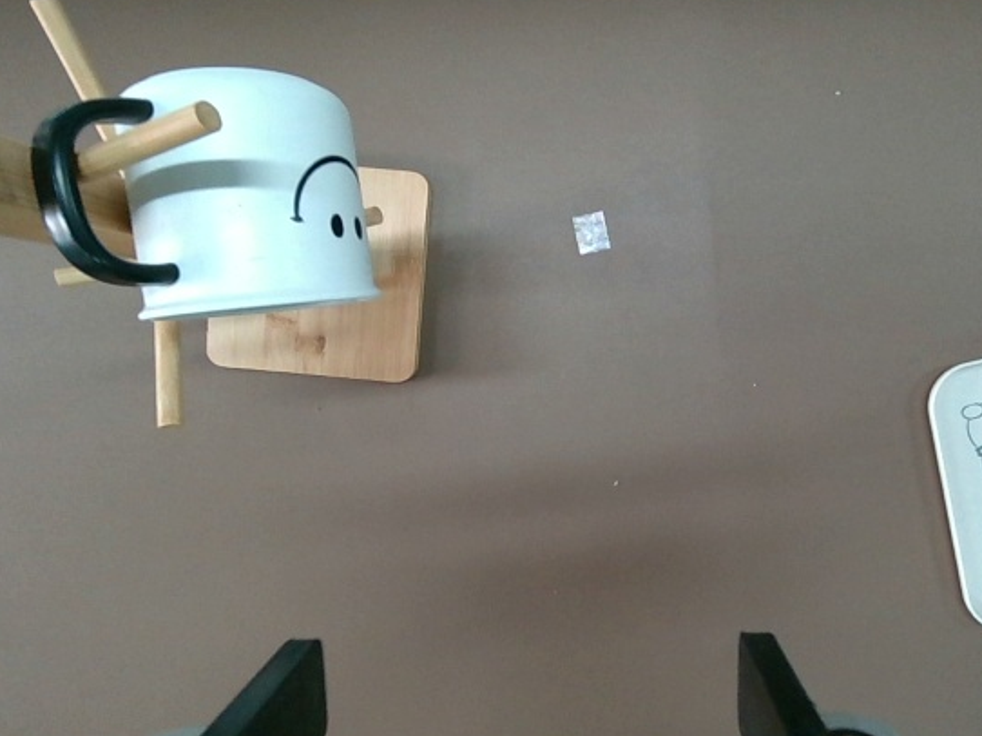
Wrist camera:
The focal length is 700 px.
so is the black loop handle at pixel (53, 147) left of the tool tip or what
Yes
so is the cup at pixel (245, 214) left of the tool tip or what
Yes
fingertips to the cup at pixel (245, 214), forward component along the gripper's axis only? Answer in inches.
4.1 in
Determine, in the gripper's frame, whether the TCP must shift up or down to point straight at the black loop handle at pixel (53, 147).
Up
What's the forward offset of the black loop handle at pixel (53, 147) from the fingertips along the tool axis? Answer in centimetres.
6.7 cm
